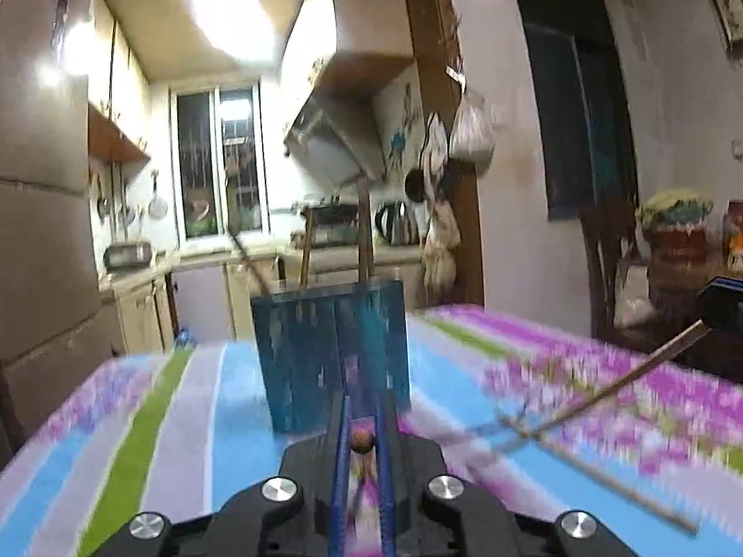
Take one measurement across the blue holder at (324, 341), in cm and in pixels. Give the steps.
Actual span ≈ 14.4 cm
Edge pixels: (261, 367), (405, 344)
Span in the image = √((405 - 261)² + (367 - 344)²) = 146 px
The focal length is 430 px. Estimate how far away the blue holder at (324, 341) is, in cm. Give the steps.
Depth = focal length · actual span / span in the image = 430 · 14.4 / 146 = 42.4 cm
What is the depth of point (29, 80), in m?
0.63
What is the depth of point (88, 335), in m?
0.96
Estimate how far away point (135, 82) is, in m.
2.39
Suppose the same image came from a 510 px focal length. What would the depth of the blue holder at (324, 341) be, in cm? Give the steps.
Depth = focal length · actual span / span in the image = 510 · 14.4 / 146 = 50.3 cm
